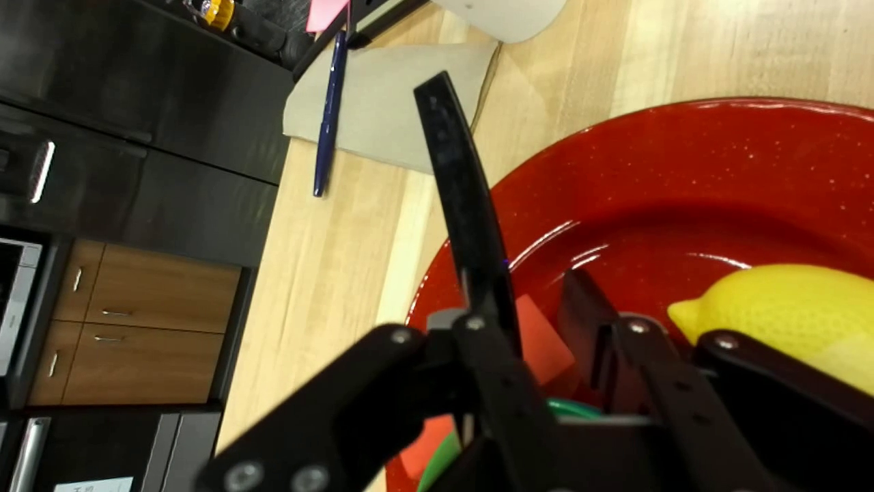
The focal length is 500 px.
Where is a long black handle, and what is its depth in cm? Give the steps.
Position in the image: (462, 185)
Opposite edges: (445, 222), (494, 210)
Size in pixels = √((494 - 445)² + (222 - 210)²) = 50 px
Actual size ≈ 1.6 cm
Distance from the camera = focal length · actual size / size in pixels = 500 · 1.6 / 50 = 16.0 cm
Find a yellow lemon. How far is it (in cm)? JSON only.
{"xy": [823, 316], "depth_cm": 12.2}
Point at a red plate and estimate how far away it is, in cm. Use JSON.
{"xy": [699, 188], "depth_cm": 18.3}
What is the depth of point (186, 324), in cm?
229.0
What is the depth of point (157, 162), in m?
2.050
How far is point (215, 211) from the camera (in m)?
2.245
